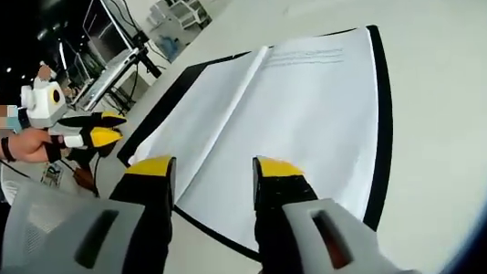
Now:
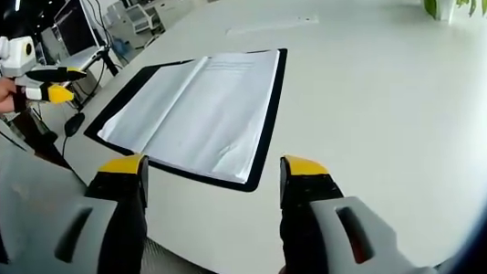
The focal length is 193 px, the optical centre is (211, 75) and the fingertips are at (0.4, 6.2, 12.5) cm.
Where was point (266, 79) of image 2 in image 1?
[366, 70]
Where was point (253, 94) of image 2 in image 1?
[352, 93]
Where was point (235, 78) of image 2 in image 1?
[320, 72]
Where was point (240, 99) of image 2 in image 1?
[335, 101]
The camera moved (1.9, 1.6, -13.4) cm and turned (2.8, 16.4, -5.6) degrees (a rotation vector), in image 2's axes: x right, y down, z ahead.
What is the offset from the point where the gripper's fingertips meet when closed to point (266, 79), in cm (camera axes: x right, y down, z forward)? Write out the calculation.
Same point in image 1: (366, 70)
Lens distortion: too large to triangulate
Depth by eye ≈ 33.8 cm
Right of the camera ≈ 10.0 cm
Down from the camera ≈ 0.7 cm
From the fingertips = (right, down, depth) - fingertips = (10.0, 0.7, 33.8) - (0.4, 6.2, 12.5) = (9.6, -5.5, 21.3) cm
Would the fingertips close on that exact spot? no
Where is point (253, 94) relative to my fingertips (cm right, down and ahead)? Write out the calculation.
Same point in image 1: (352, 93)
Lens distortion: too large to triangulate
Depth by eye ≈ 31.8 cm
Right of the camera = (x - centre x) * depth / focal length = (253 - 211) * 31.8 / 193 = 6.9 cm
Down from the camera = (y - centre y) * depth / focal length = (94 - 75) * 31.8 / 193 = 3.1 cm
From the fingertips = (right, down, depth) - fingertips = (6.9, 3.1, 31.8) - (0.4, 6.2, 12.5) = (6.5, -3.1, 19.3) cm
Would the fingertips close on that exact spot? no
